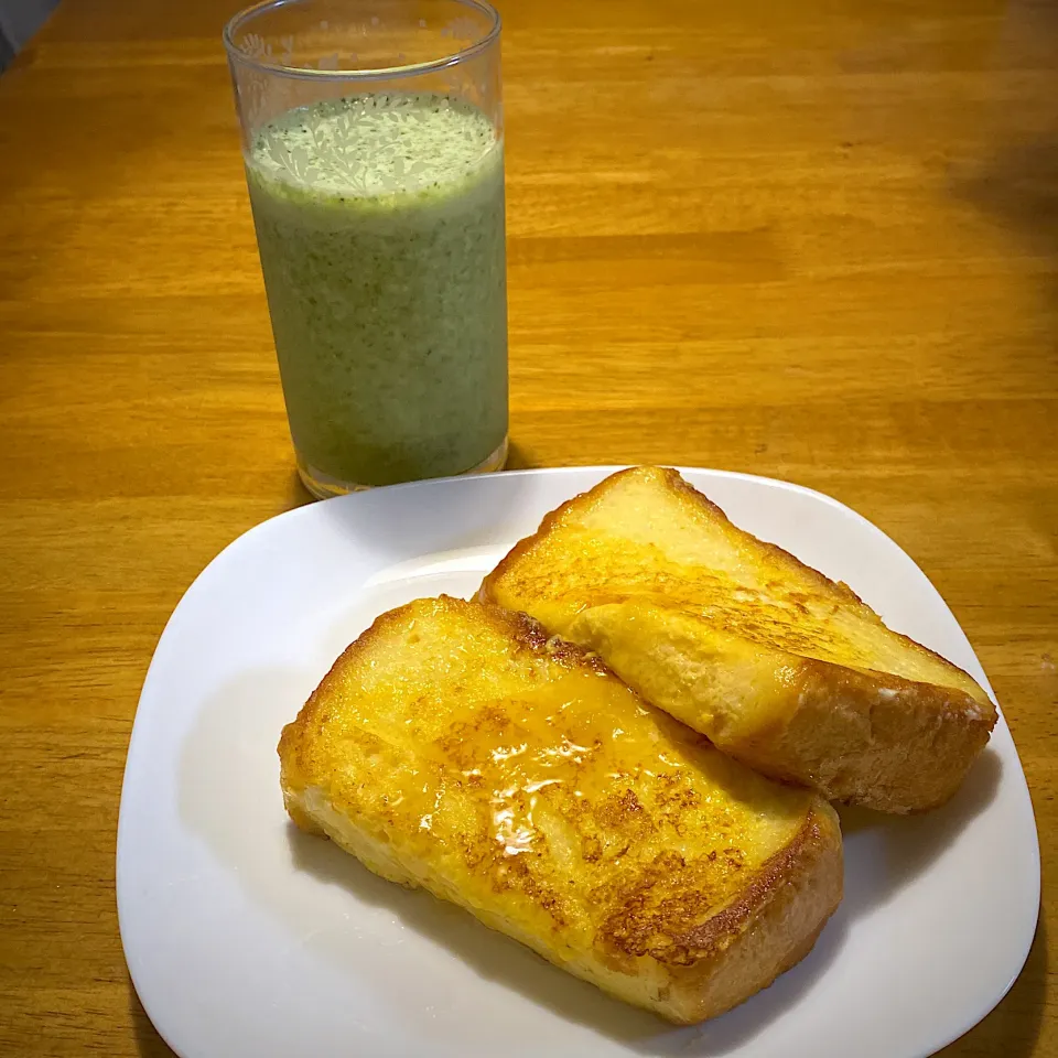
Which is the more distant of the spot at <656, 826> and the spot at <397, 109>? -> The spot at <397, 109>.
Estimate the true distance between the drink at <386, 284> and the spot at <397, 109>. Use cm. No need to be exact. -> Roughly 4 centimetres.
i need the depth for the drink at <386, 284>
Use cm. No need to be exact. -> Roughly 42 centimetres.
Quick one: depth of the spot at <1056, 820> (cm)? No need to be exact. -> Roughly 38 centimetres.
What depth would a depth sensor at the camera report for the spot at <35, 492> (cm)? No need to be exact. -> Roughly 49 centimetres.
